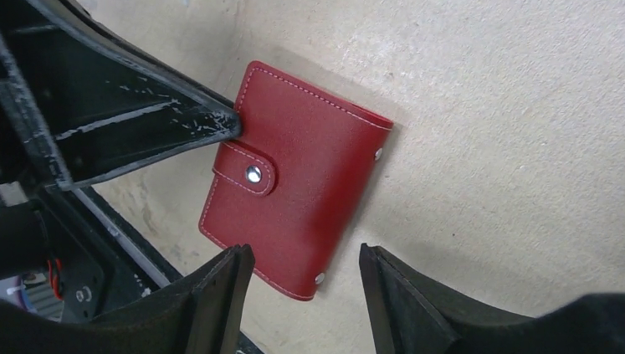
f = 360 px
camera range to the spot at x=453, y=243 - 16.5 cm
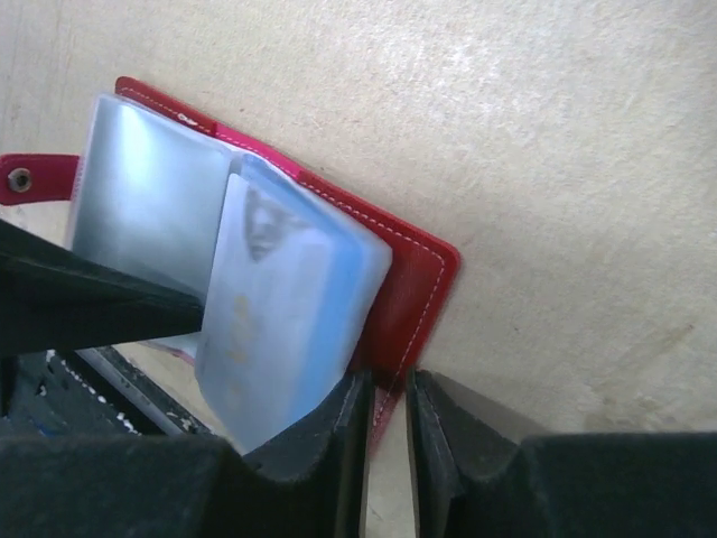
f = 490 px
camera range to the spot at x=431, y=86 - 13.2 cm
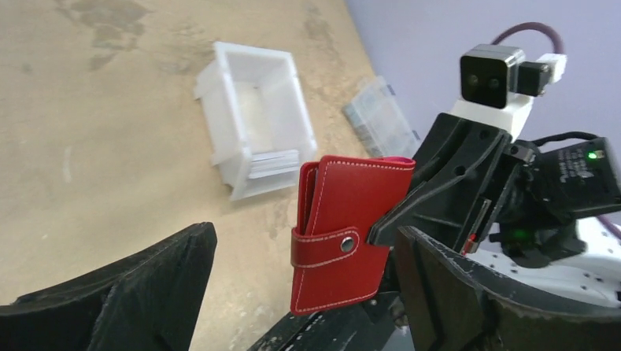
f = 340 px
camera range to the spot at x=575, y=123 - 60.3 cm
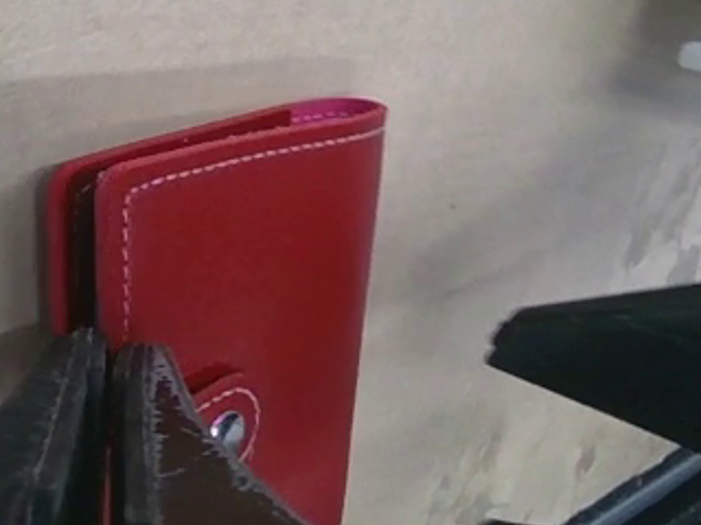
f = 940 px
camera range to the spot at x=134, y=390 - 11.5 cm
